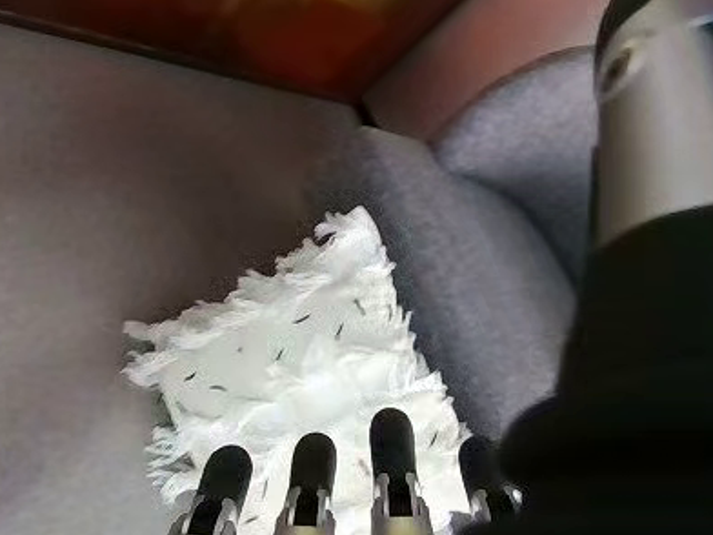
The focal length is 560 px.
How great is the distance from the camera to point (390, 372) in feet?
2.16

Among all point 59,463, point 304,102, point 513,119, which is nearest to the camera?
point 59,463

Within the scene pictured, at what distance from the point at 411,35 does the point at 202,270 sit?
1049 millimetres

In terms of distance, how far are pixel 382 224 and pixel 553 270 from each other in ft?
1.62

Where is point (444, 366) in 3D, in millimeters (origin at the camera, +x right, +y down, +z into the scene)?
(119, 133, 740)

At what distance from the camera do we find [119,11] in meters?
1.10

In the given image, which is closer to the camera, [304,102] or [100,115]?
[100,115]

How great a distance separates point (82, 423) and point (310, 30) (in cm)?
108.5

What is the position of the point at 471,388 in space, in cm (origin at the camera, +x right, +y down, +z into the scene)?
(15.3, 16.0, 72.6)

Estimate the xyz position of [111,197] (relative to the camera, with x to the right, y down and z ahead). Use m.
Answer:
(-0.404, -0.115, 0.935)

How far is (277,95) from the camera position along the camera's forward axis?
1471 millimetres

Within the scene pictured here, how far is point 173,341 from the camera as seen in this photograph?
0.76 meters

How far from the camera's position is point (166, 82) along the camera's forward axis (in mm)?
1177

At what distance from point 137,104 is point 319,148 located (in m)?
0.52

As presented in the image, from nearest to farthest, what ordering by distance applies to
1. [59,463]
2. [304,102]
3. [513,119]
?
[59,463]
[513,119]
[304,102]

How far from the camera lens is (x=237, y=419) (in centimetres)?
66.9

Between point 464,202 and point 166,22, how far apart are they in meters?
0.73

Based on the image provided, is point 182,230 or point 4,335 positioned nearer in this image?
point 4,335

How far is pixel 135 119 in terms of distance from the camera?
106.2 cm

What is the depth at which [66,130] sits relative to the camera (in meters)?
0.94

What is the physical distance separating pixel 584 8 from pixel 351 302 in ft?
3.92

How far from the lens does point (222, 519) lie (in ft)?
0.39

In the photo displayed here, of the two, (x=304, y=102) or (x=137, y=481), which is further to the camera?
(x=304, y=102)
